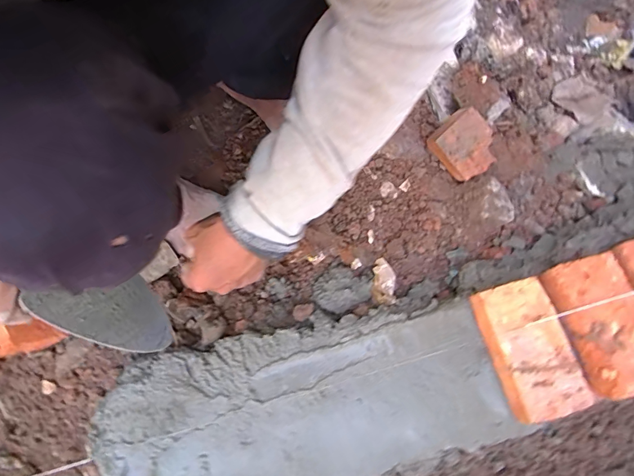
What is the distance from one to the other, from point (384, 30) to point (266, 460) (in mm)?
454

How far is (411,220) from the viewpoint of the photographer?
0.580 metres

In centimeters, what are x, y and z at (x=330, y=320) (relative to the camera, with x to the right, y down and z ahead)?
(1.7, 10.6, 50.4)

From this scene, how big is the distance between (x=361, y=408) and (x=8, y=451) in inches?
17.75

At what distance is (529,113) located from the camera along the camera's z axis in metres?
0.685

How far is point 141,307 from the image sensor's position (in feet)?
1.215

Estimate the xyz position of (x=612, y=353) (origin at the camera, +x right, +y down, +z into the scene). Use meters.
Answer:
(0.337, 0.131, 0.442)

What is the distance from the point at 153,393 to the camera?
0.467 meters

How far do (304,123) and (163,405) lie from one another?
380 mm

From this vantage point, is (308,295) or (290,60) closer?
(290,60)

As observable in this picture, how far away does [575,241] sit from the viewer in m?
0.520

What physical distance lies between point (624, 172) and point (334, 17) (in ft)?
1.964

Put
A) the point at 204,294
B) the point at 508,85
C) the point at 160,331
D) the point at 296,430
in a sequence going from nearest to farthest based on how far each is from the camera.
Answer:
the point at 160,331 → the point at 296,430 → the point at 204,294 → the point at 508,85

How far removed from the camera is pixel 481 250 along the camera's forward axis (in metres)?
0.585

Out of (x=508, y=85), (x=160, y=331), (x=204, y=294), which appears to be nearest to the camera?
(x=160, y=331)

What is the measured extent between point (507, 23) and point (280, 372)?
2.307ft

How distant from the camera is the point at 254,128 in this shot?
61.4 centimetres

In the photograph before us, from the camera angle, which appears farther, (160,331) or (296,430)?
(296,430)

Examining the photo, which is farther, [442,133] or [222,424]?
[442,133]

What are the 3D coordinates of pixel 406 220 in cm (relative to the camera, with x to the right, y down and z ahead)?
(13.5, -2.7, 58.3)

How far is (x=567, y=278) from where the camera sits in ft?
1.554

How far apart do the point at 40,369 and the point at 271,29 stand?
19.97 inches

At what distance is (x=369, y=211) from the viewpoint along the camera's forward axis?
0.586 m
